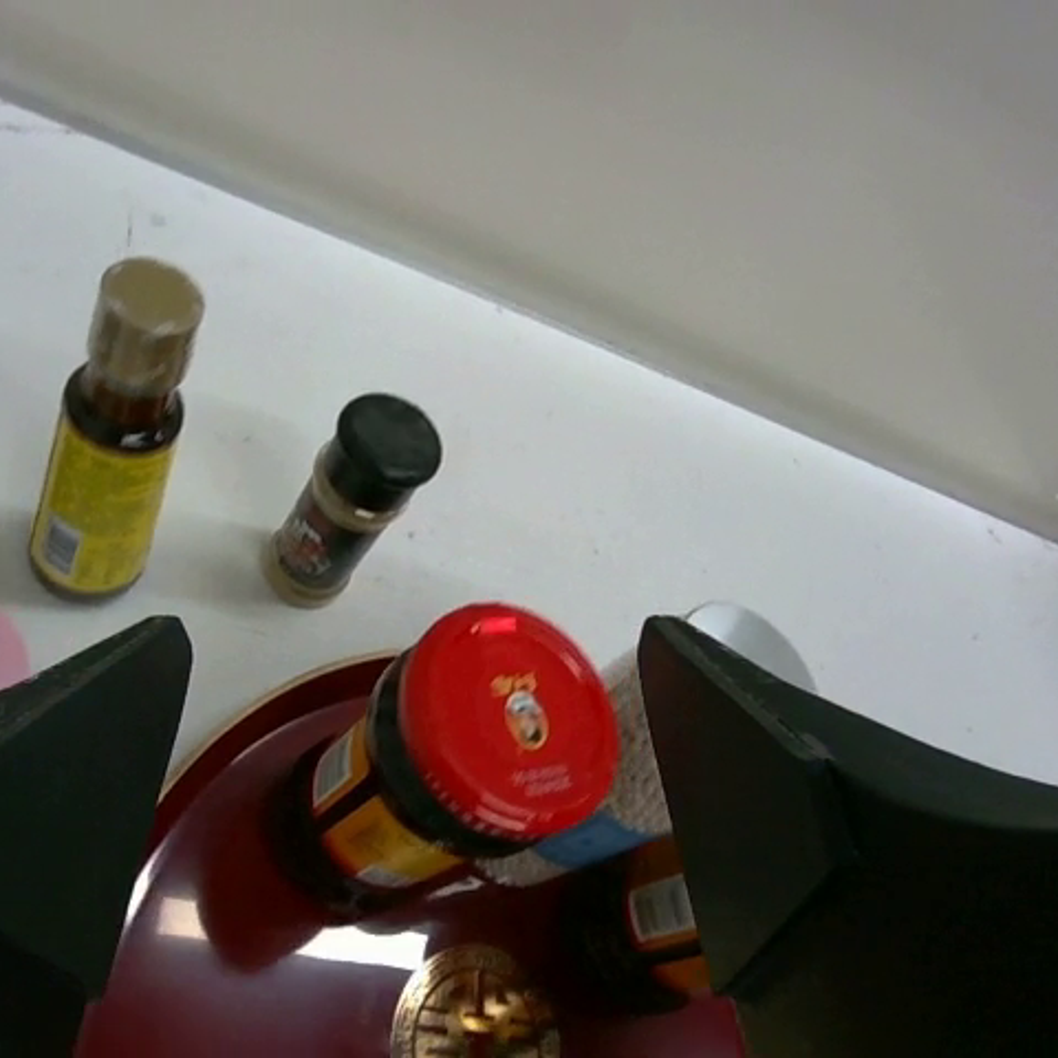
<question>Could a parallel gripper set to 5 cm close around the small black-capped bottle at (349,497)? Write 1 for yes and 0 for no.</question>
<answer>1</answer>
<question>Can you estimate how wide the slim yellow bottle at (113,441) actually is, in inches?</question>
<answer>1.4 in</answer>
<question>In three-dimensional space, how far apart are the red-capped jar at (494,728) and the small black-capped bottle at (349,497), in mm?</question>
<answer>122 mm</answer>
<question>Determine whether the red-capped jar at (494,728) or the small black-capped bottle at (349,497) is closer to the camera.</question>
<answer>the red-capped jar</answer>
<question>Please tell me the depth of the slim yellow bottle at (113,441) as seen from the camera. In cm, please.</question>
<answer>26.0 cm</answer>
